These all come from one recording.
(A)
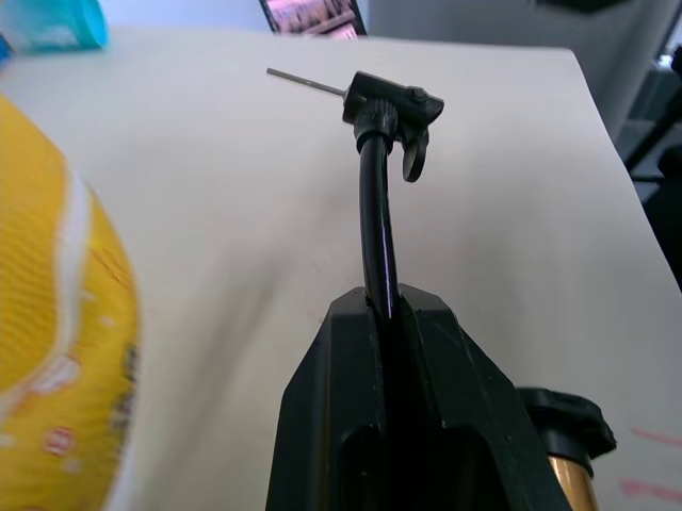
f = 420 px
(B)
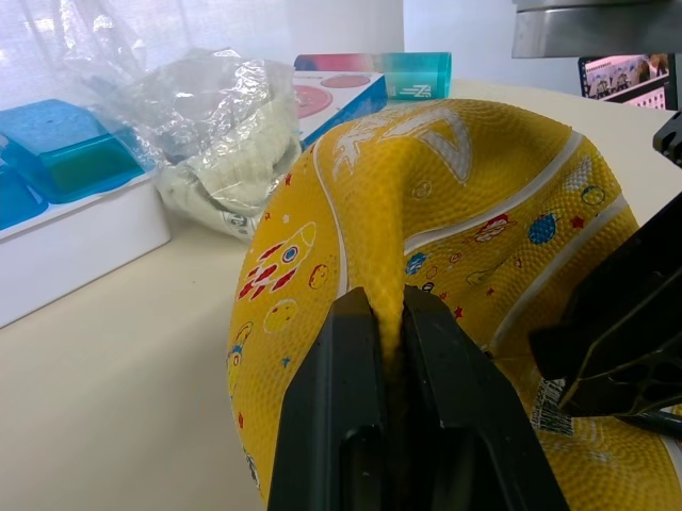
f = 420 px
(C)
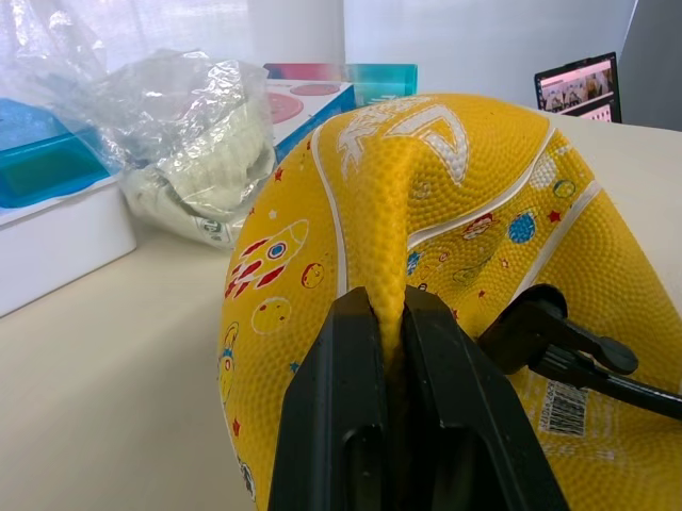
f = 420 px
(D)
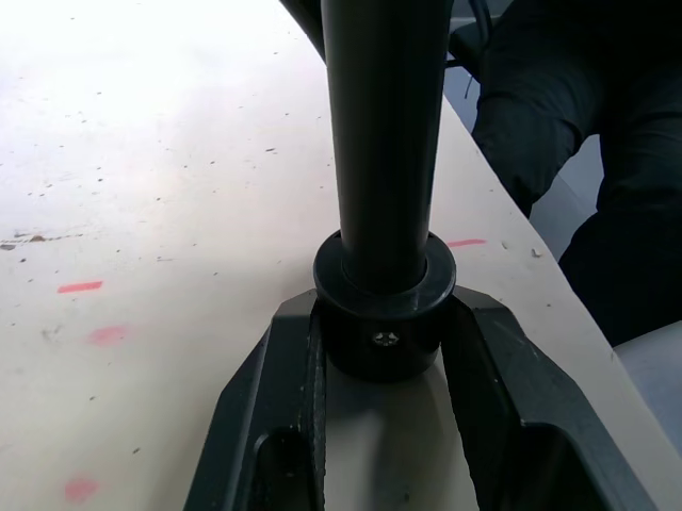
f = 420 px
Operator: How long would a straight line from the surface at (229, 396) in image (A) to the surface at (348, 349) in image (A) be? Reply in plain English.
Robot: I'd say 0.104 m.
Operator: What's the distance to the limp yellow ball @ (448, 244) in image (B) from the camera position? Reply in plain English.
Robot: Estimated at 0.126 m.
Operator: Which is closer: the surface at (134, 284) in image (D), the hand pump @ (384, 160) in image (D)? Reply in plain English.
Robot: The hand pump @ (384, 160) in image (D) is the nearer one.
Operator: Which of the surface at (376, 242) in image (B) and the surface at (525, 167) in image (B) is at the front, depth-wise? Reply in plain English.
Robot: Looks like the surface at (376, 242) in image (B).
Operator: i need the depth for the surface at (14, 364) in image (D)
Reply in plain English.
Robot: 0.098 m.
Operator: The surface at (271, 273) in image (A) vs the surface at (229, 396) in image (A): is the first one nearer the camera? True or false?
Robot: false
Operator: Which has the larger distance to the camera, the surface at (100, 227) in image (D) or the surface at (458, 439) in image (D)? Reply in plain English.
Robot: Looks like the surface at (100, 227) in image (D).
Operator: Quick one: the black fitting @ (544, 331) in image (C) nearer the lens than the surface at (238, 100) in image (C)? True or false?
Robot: true
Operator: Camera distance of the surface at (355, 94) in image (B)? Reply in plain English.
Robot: Roughly 0.470 m from the viewpoint.
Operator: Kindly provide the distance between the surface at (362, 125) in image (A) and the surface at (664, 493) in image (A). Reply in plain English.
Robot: My estimate is 0.140 m.
